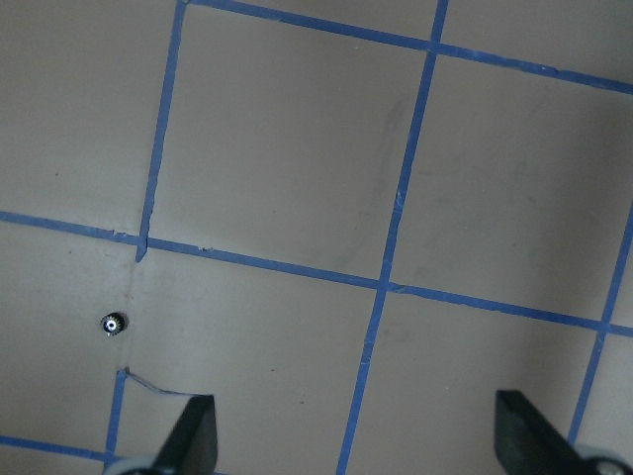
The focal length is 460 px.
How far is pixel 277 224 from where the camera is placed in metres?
0.46

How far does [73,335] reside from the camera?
472mm

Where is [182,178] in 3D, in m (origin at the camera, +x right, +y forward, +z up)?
(-0.134, 0.455, 0.058)

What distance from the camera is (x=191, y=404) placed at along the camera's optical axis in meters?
0.14

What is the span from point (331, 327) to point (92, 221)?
10.36 inches

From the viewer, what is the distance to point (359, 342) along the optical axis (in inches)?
18.84

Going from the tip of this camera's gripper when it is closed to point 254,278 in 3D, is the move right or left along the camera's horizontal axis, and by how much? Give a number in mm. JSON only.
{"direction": "left", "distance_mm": 77}

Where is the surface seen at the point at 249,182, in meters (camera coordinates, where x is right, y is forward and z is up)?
(-0.068, 0.457, 0.055)

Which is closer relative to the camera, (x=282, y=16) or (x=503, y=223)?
(x=282, y=16)

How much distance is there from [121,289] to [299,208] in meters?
0.20

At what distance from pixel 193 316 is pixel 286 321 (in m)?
0.10

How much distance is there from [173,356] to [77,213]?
0.17 meters

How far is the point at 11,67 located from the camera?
43.9 centimetres

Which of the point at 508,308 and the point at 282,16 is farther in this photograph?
the point at 508,308

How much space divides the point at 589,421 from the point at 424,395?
0.18 m

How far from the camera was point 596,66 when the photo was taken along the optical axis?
45.0cm

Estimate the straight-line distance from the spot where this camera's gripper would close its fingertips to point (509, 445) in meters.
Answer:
0.05

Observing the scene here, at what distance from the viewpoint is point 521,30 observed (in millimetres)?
444

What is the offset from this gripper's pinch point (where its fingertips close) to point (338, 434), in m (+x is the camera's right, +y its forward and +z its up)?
(0.010, 0.330, -0.153)

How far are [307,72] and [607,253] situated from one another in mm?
357

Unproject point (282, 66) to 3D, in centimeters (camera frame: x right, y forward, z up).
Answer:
(-3.5, 44.4, 16.5)

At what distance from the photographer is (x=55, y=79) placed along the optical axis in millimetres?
441

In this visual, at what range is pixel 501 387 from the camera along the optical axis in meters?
0.49

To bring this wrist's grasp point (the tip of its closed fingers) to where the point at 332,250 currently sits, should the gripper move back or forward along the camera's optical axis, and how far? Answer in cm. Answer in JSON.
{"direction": "forward", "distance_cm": 30.6}

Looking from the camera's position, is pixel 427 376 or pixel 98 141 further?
pixel 427 376
